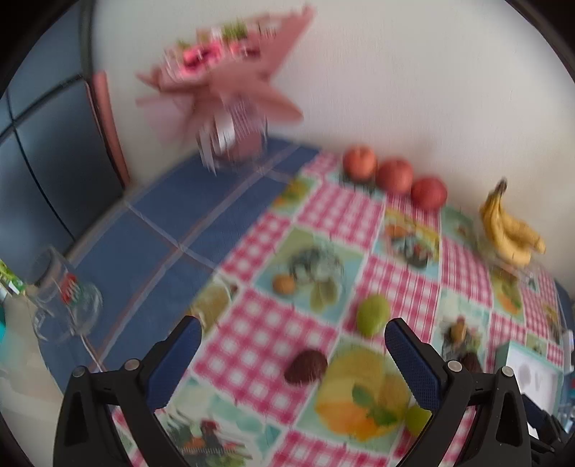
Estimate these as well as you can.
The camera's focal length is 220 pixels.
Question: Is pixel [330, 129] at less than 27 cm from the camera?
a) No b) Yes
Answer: a) No

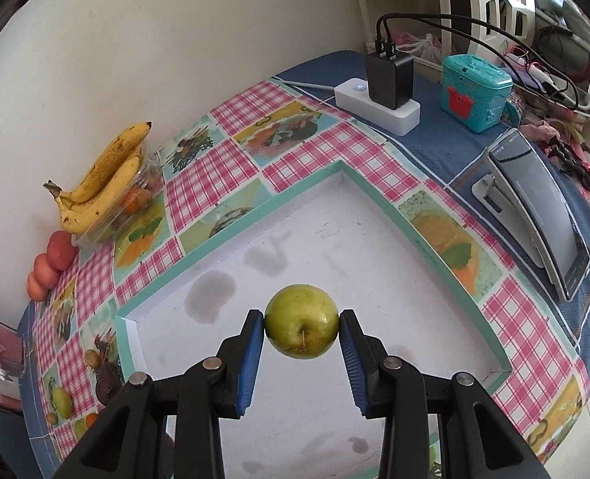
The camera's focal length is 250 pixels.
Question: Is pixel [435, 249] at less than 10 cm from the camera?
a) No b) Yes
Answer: a) No

